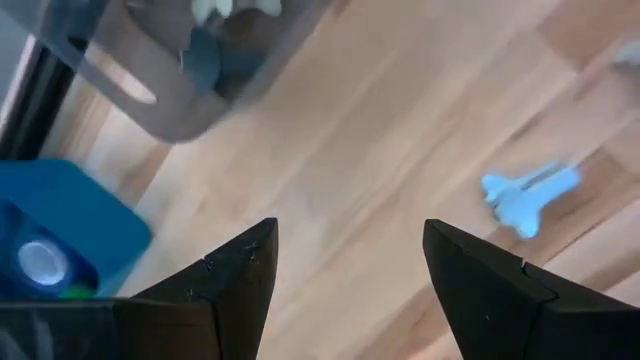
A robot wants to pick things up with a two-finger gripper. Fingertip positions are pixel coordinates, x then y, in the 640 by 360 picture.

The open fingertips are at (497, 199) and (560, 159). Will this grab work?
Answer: No

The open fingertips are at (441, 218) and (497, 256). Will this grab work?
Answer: No

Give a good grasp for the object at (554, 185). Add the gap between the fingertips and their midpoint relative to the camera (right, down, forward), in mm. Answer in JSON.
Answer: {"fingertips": [[491, 163], [551, 205]], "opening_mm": 49, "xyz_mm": [131, 1, 211]}

